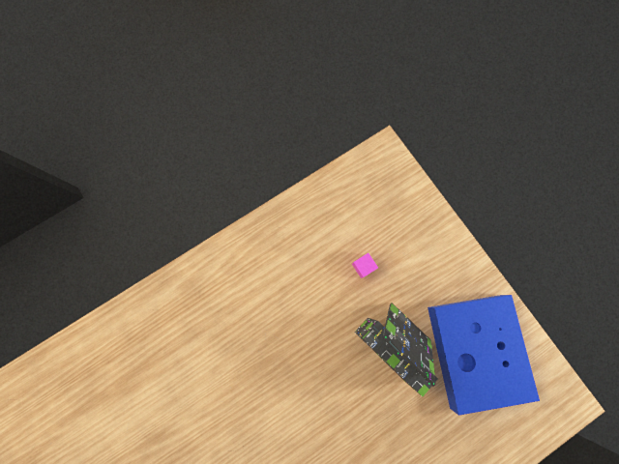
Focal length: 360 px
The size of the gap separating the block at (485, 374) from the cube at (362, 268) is 10.5 centimeters.
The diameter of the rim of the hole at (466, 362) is 2.7 centimeters.
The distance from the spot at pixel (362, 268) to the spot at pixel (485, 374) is 24.0 centimeters.
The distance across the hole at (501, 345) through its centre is 1.3 centimeters.
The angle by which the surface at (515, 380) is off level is 0 deg.
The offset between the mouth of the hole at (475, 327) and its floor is 0.5 centimeters.
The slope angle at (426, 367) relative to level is 66 deg.
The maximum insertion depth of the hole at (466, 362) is 1.1 centimeters.
